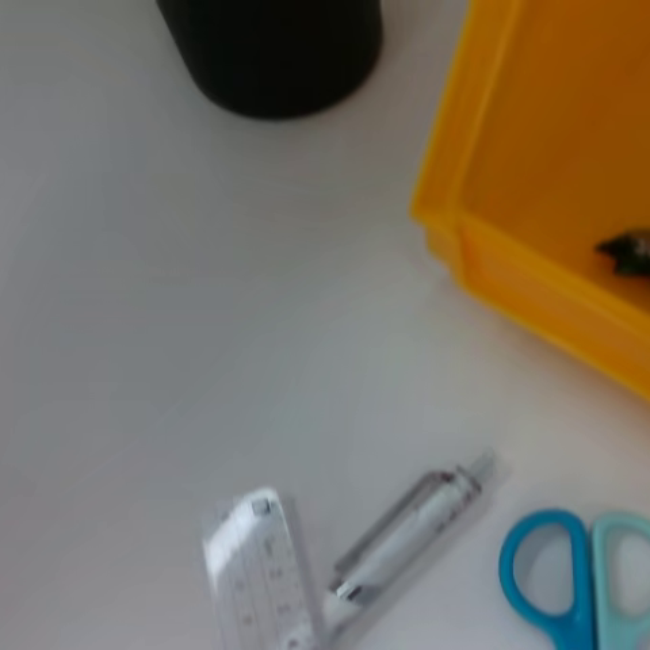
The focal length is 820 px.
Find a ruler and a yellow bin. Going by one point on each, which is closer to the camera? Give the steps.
Ruler: at (266, 605), depth ≈ 24.1 cm
Yellow bin: at (597, 118), depth ≈ 30.0 cm
Comparison: 24.1 < 30.0
Answer: ruler
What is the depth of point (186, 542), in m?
0.255
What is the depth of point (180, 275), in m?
0.292
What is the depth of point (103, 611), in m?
0.248
